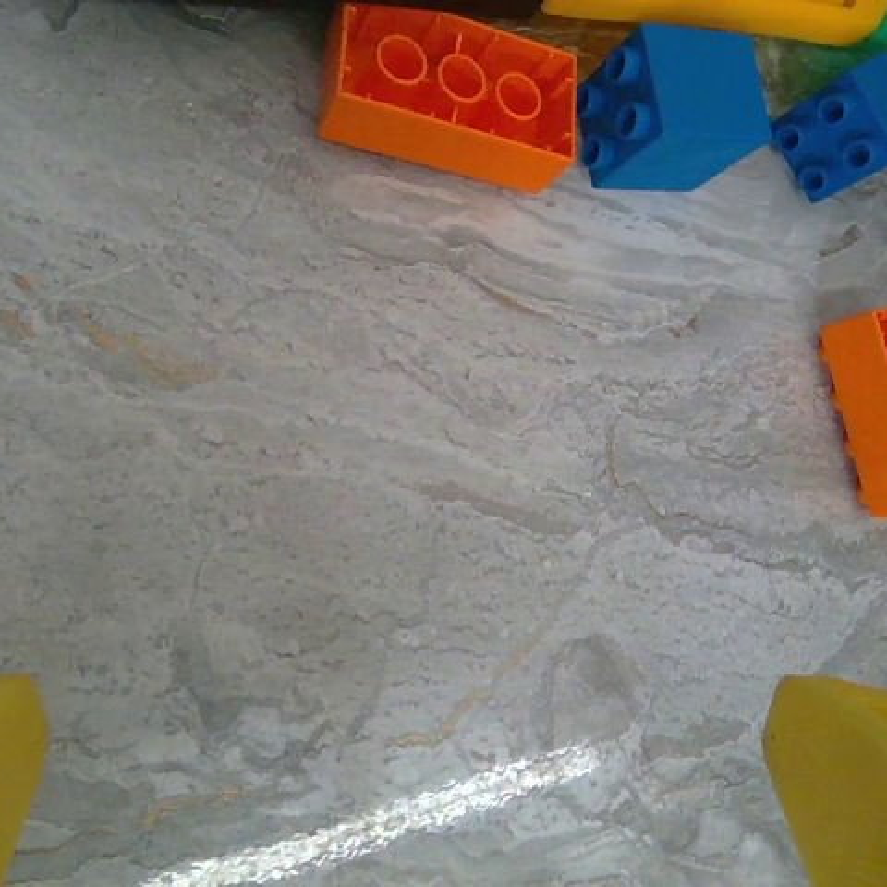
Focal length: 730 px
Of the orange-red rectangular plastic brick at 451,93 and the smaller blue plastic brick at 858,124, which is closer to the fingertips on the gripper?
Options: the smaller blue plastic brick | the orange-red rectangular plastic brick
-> the orange-red rectangular plastic brick
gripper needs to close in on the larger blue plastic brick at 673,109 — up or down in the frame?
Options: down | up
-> up
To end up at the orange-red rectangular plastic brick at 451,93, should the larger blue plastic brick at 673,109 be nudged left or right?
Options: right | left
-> left
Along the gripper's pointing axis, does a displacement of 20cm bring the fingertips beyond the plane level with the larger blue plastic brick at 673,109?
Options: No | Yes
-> Yes
